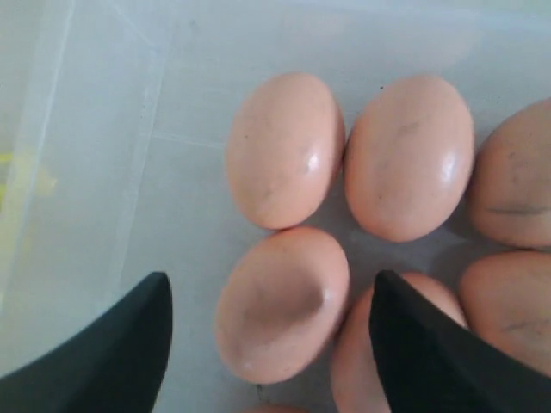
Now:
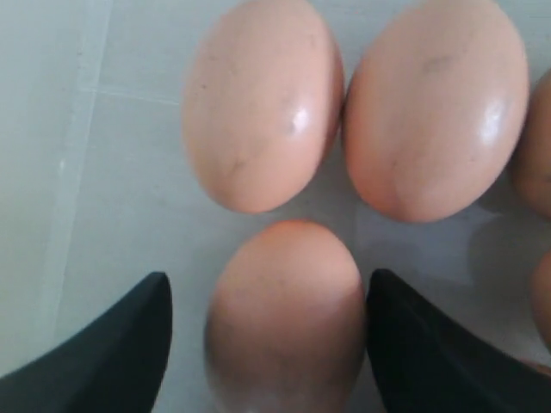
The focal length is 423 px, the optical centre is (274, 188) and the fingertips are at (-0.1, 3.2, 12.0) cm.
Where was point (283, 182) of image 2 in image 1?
[299, 208]
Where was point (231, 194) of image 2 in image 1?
[261, 215]
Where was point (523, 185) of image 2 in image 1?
[475, 215]
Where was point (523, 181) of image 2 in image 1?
[475, 212]
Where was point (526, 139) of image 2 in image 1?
[477, 182]
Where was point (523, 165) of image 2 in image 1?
[475, 200]
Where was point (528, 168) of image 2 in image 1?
[478, 202]
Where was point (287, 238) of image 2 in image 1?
[298, 241]
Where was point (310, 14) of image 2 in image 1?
[322, 90]
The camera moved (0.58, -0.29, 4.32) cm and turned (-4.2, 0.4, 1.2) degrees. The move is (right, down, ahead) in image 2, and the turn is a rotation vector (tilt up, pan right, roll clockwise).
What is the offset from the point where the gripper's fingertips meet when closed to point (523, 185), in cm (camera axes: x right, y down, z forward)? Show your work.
In image 1: (475, 215)
Lens distortion: small
With the camera's turn undone = (475, 215) rotated by (4.2, -0.4, -1.2) degrees = (471, 180)
Disparity in x = 471 − 523 = -52 px
Pixels from centre = 471 − 274 = 197 px
Depth = (focal length × move right − pixels from centre × move ahead) ÷ disparity = (423 × 0.58 − 197 × 4.32) ÷ (-52) = (245.34 − 851.04) ÷ (-52) = -605.7 ÷ (-52) = 11.6 cm
Right of the camera = (x − centre x) × depth ÷ focal length = (523 − 274) × 11.6 ÷ 423 = 6.8 cm
Down from the camera = (y − centre y) × depth ÷ focal length = (185 − 188) × 11.6 ÷ 423 = -0.1 cm
From the fingertips = (right, down, depth) − fingertips = (6.8, -0.1, 11.6) − (-0.1, 3.2, 12.0) = (6.9, -3.3, -0.4) cm
Is that point where the fingertips would close? no
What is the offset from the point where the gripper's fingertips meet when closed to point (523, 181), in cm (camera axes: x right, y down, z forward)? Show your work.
In image 1: (475, 212)
Lens distortion: small
With the camera's turn undone = (475, 212) rotated by (4.2, -0.4, -1.2) degrees = (471, 177)
Disparity in x = 471 − 523 = -52 px
Pixels from centre = 471 − 274 = 197 px
Depth = (focal length × move right − pixels from centre × move ahead) ÷ disparity = (423 × 0.58 − 197 × 4.32) ÷ (-52) = (245.34 − 851.04) ÷ (-52) = -605.7 ÷ (-52) = 11.6 cm
Right of the camera = (x − centre x) × depth ÷ focal length = (523 − 274) × 11.6 ÷ 423 = 6.8 cm
Down from the camera = (y − centre y) × depth ÷ focal length = (181 − 188) × 11.6 ÷ 423 = -0.2 cm
From the fingertips = (right, down, depth) − fingertips = (6.8, -0.2, 11.6) − (-0.1, 3.2, 12.0) = (6.9, -3.4, -0.4) cm
Is that point where the fingertips would close? no
